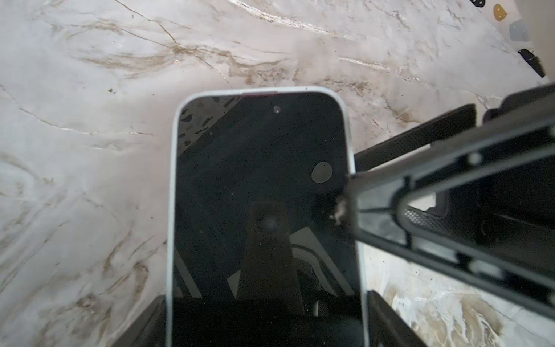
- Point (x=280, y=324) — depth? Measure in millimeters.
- The distance between the lens and point (x=280, y=324) is 87 mm.
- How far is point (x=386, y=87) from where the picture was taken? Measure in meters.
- The range from the camera to point (x=386, y=87) is 0.297 m.
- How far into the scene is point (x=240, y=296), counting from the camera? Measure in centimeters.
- The camera is separated from point (x=240, y=296) by 8.8 cm.
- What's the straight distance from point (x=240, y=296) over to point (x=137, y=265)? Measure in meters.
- In the real scene, point (x=240, y=296) and point (x=137, y=265) are separated by 0.123 m, point to point.
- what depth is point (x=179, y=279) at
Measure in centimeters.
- In camera coordinates, point (x=179, y=279) has a depth of 8.9 cm.
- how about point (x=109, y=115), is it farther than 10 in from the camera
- No
